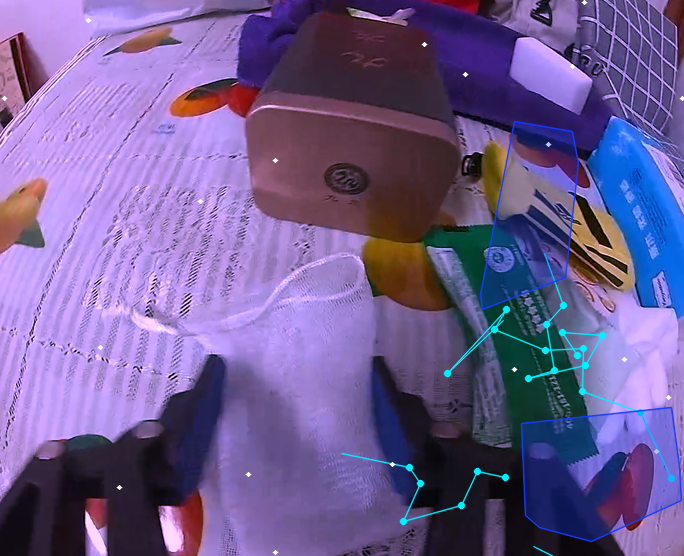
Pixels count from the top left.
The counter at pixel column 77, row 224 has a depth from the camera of 14.1 cm.
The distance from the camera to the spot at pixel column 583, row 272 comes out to 14.0 cm.
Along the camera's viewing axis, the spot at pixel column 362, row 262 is 15.2 cm out.
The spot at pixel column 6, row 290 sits 11.5 cm from the camera.
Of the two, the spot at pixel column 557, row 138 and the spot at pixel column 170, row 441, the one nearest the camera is the spot at pixel column 170, row 441.
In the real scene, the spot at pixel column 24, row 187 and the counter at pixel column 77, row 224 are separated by 7.6 cm, point to point.
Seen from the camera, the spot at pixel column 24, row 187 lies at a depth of 14.9 cm.
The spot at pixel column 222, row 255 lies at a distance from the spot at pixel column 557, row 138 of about 25.8 cm.
